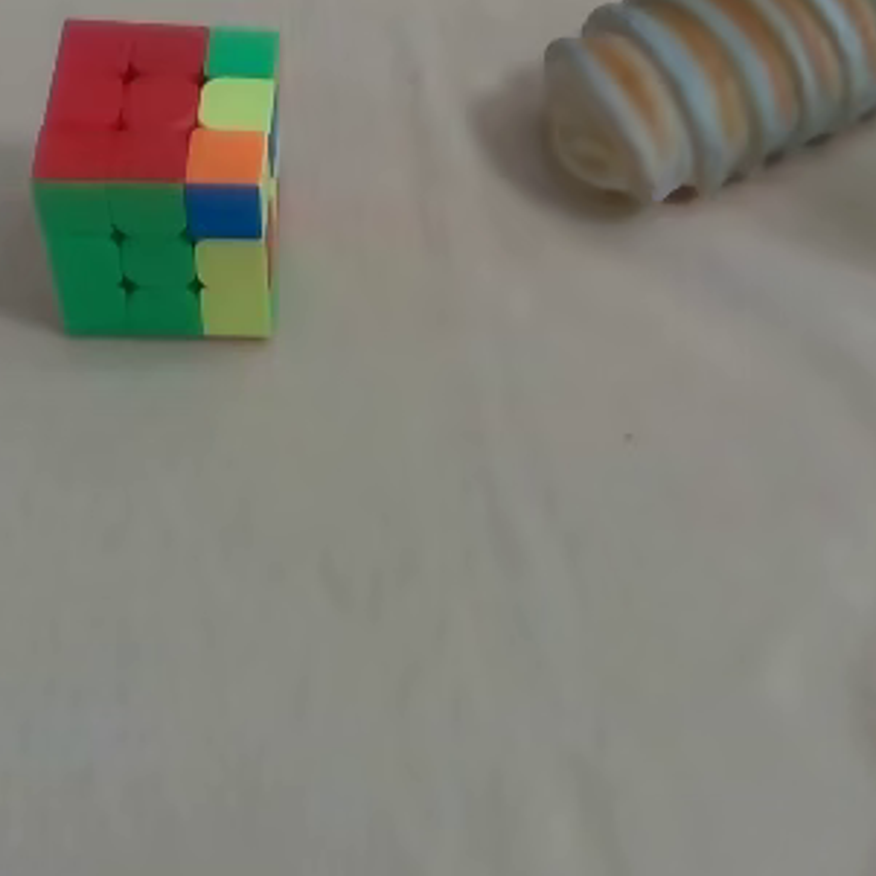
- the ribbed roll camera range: 47.2 cm
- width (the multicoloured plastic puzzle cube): 5.7 cm
